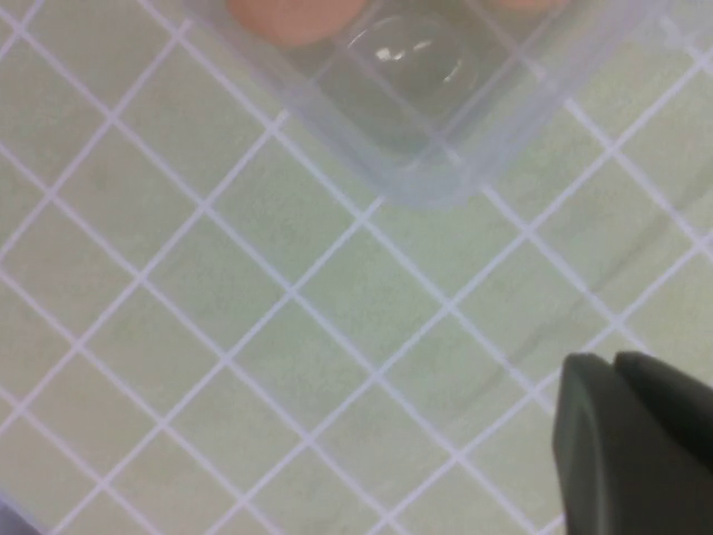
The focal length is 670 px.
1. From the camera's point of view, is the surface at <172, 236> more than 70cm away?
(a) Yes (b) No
(b)
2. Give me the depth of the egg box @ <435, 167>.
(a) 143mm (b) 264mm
(b)
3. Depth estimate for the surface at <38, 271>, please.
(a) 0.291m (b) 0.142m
(a)
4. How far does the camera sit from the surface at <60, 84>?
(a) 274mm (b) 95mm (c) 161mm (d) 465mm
(a)
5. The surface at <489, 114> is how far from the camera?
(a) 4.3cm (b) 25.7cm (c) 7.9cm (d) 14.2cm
(b)
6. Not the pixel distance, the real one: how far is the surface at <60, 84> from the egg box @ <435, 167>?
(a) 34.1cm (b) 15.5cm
(b)
